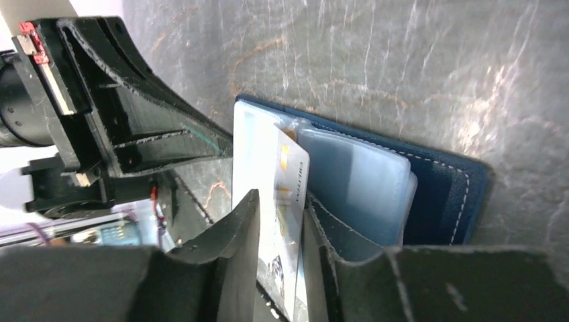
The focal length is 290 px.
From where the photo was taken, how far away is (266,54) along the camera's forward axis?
172mm

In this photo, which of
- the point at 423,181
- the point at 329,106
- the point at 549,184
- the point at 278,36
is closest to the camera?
the point at 549,184

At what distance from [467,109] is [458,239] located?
42 millimetres

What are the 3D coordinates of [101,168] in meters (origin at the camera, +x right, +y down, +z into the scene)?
(-0.121, 0.004, 0.192)

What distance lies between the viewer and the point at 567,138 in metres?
0.071

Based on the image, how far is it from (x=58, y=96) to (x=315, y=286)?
0.175 metres

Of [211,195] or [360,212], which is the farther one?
[211,195]

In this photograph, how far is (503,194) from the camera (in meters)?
0.084

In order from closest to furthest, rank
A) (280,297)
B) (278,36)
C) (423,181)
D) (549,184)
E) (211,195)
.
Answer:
1. (549,184)
2. (423,181)
3. (278,36)
4. (280,297)
5. (211,195)

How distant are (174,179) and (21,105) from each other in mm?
221

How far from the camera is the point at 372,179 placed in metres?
0.108

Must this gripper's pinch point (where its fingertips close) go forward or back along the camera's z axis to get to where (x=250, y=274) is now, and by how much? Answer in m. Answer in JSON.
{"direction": "back", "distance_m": 0.036}

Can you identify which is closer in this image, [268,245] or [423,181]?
[423,181]

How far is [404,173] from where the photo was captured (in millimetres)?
97

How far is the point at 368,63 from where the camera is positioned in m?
0.115

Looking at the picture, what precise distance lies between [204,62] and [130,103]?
86 mm

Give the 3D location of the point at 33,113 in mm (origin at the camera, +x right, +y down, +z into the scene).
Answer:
(-154, -30, 177)

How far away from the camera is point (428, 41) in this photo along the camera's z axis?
9.5 centimetres

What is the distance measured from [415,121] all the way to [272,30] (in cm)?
10.1

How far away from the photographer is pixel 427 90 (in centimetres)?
9.8

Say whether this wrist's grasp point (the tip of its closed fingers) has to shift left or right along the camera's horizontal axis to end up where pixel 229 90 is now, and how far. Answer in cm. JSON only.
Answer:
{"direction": "left", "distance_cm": 3.9}

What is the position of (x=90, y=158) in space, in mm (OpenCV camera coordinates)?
(-124, -2, 186)

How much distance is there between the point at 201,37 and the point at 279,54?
0.393 ft

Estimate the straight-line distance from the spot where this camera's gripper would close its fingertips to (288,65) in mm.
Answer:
70

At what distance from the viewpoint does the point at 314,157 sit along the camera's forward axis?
0.440 feet

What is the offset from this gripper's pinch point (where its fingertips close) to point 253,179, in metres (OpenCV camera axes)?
(-0.016, -0.006, 0.030)

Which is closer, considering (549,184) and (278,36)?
(549,184)
